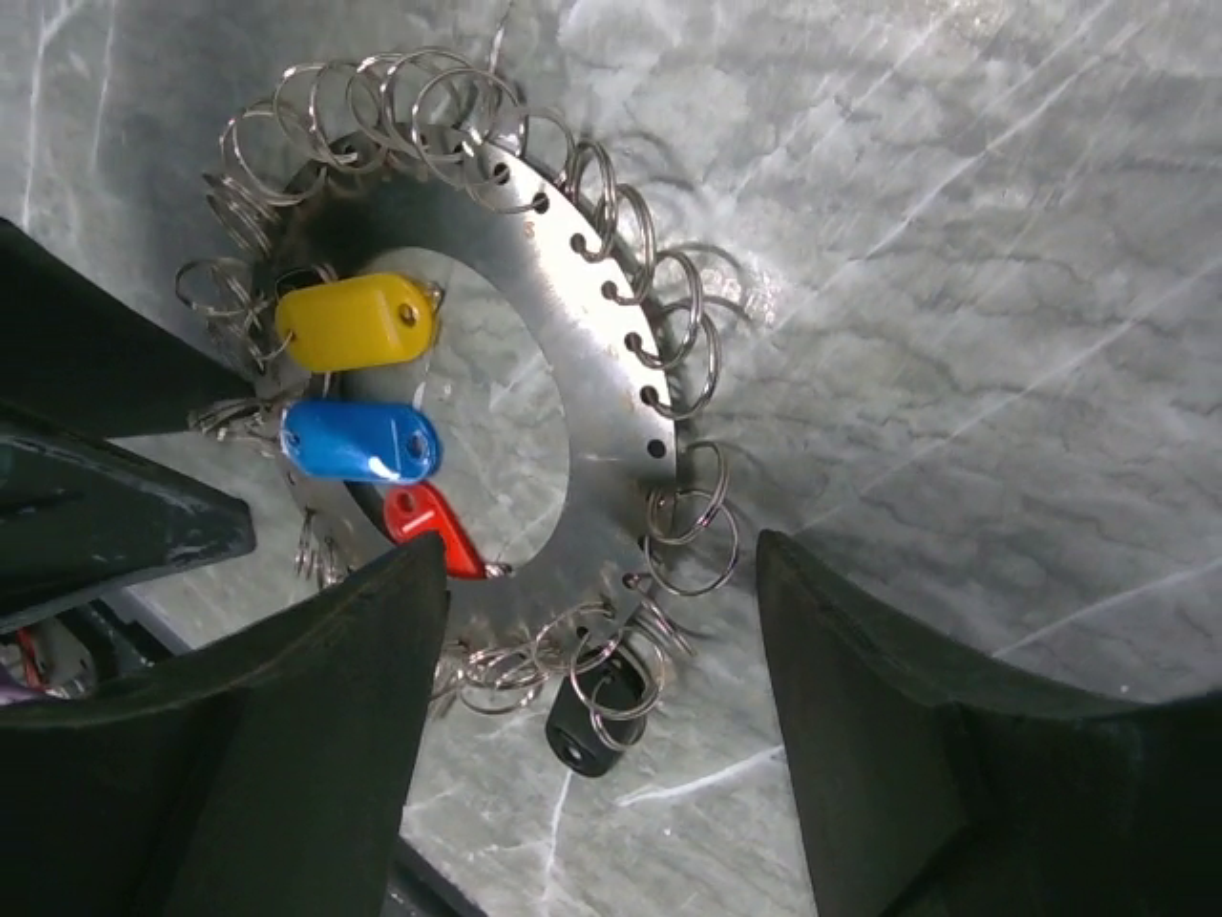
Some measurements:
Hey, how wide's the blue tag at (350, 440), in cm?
About 2.1 cm.
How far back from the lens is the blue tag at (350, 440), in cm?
About 19.9 cm.
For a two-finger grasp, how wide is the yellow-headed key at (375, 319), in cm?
About 2.2 cm.
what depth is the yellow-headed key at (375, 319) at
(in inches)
About 7.1 in.
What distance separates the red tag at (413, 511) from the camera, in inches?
About 8.2 in.
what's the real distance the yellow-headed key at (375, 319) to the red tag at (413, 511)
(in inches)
About 2.2 in.
